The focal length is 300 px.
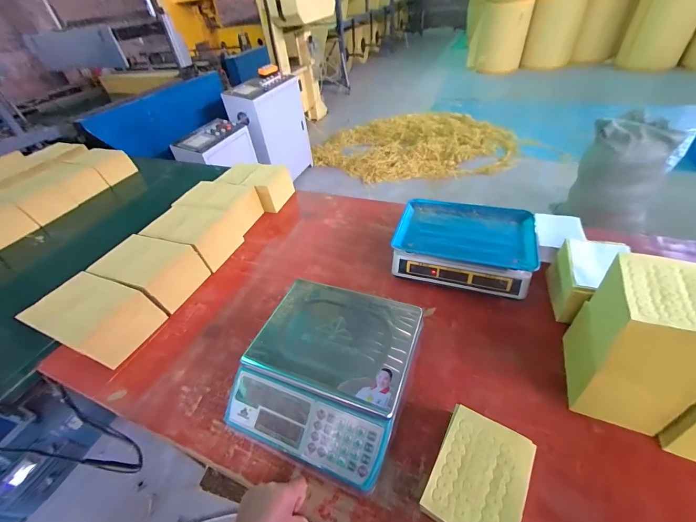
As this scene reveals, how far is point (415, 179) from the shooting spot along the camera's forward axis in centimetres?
268.8

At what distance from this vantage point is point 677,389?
44.1 centimetres

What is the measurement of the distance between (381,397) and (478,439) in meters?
0.160

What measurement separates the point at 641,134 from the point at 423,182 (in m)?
1.378

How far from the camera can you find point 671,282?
0.445 m

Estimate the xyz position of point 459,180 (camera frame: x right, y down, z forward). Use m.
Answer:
(0.969, -0.696, 2.639)

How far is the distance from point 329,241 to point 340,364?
489mm

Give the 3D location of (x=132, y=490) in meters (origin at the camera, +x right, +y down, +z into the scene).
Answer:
(-0.832, 0.886, 1.174)

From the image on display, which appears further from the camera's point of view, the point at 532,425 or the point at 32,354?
the point at 32,354

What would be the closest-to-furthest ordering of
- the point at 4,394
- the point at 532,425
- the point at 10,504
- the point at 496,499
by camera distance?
the point at 496,499 < the point at 532,425 < the point at 4,394 < the point at 10,504

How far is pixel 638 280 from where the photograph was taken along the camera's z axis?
458mm

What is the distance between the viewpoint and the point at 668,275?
0.454 m

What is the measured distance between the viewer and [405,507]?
46.5cm

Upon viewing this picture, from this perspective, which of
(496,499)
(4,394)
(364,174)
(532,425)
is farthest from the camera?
(364,174)

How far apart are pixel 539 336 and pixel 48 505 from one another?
1.654m

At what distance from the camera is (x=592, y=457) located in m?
0.467

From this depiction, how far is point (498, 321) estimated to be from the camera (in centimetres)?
67.1

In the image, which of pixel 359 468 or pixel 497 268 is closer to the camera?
pixel 359 468

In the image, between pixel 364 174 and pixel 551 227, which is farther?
pixel 364 174

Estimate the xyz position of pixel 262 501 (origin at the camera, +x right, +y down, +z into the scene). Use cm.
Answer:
(-12.2, 34.3, 43.5)

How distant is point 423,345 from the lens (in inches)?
25.57

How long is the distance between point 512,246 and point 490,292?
12.1cm

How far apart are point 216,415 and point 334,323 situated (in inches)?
11.66
